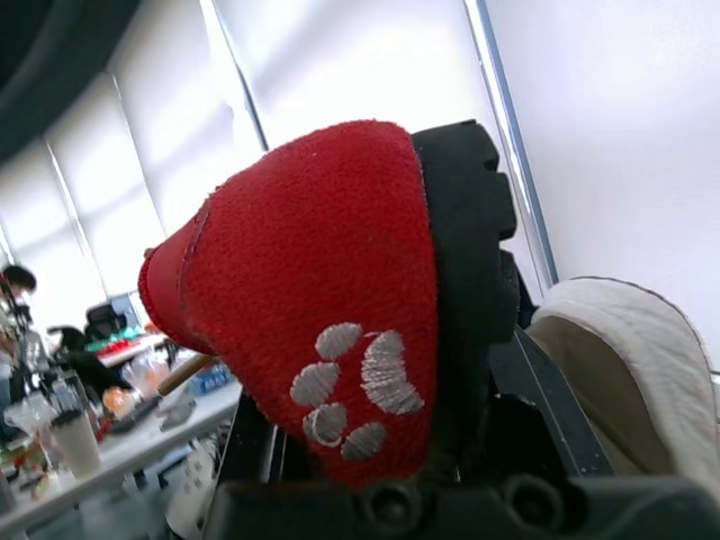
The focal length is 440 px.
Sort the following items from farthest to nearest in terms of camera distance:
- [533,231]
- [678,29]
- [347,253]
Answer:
[533,231] → [678,29] → [347,253]

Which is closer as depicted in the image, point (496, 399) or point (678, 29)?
point (496, 399)

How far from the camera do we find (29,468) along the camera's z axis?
1.176 metres

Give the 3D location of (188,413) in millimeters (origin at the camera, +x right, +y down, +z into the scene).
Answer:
(-493, 422, 1257)

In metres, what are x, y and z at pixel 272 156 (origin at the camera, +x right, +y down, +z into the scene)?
(-0.013, -0.016, 0.065)

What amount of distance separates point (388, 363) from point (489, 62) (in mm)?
1164

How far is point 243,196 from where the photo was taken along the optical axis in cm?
6.2

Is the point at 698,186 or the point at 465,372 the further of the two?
the point at 698,186

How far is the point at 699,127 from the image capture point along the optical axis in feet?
2.532

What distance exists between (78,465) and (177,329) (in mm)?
1263

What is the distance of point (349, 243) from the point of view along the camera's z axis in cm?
5.7

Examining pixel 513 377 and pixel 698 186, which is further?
pixel 698 186

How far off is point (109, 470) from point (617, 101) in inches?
54.94

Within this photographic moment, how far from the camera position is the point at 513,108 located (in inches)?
41.91

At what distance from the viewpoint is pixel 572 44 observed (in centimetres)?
89.9

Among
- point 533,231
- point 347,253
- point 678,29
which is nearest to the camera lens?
point 347,253

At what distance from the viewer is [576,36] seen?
0.887 m

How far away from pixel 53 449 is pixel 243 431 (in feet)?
4.345

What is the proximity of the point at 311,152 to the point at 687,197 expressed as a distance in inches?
37.77

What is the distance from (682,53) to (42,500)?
158.9 centimetres

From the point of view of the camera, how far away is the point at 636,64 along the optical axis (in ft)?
2.704

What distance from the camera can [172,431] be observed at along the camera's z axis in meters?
1.162

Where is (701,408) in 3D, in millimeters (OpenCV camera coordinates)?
(187, 78, 238)
